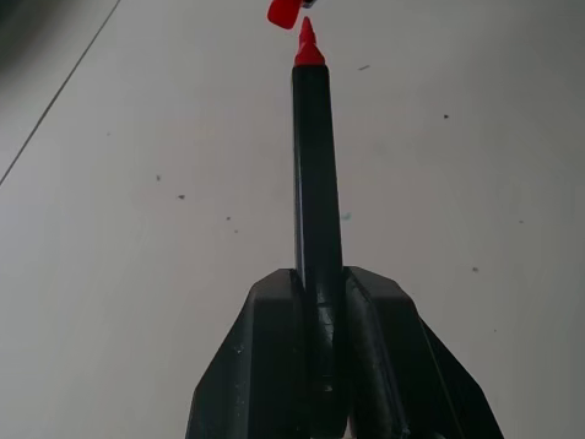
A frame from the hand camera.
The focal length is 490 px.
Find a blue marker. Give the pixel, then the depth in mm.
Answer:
I can't find the blue marker in this picture.
ok so the point at (222, 200) and the marker, which one is further away from the camera in this shot
Answer:
The point at (222, 200) is the more distant one.
Give the pixel coordinates of the cap.
Answer:
(285, 5)
